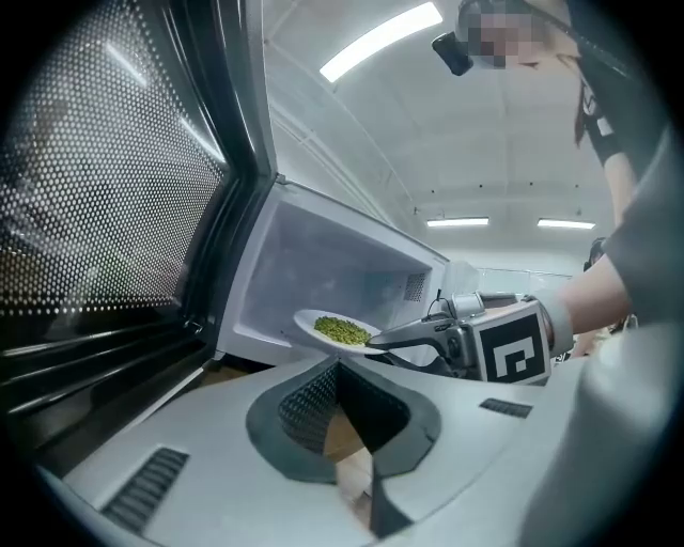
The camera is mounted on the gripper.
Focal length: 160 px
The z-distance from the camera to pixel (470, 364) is 3.7 inches.
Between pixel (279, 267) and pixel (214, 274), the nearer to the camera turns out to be pixel (214, 274).
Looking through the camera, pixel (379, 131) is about 87.4 inches away.
